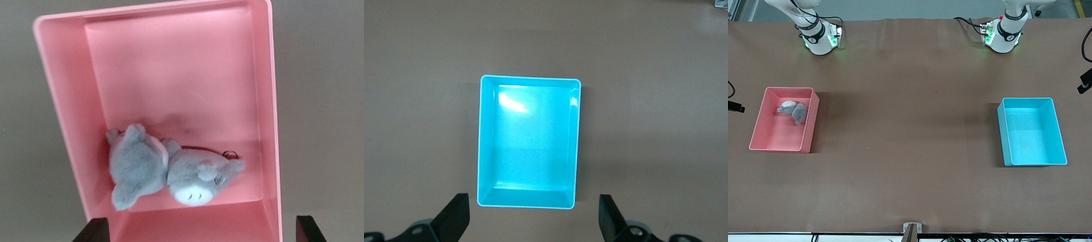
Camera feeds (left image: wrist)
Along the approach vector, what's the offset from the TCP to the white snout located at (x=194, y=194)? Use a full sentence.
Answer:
The forward distance from the fingertips along the gripper's axis to the white snout located at (x=194, y=194) is 23.6 cm.
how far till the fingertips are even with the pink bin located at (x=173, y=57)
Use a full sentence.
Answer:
The approach-axis offset between the TCP and the pink bin located at (x=173, y=57) is 27.4 cm.
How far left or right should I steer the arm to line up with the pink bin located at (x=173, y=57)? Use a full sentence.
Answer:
Relative to the jaws, the side-to-side position of the pink bin located at (x=173, y=57) is 5.4 cm left.
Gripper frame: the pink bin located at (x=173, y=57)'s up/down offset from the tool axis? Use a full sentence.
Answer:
On the wrist cam picture, the pink bin located at (x=173, y=57) is away from where the fingers aim, vertically, by 9.6 cm up.
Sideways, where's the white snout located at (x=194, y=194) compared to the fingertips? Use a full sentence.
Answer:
The lateral move that lines the hand up with the white snout located at (x=194, y=194) is 2.5 cm left.
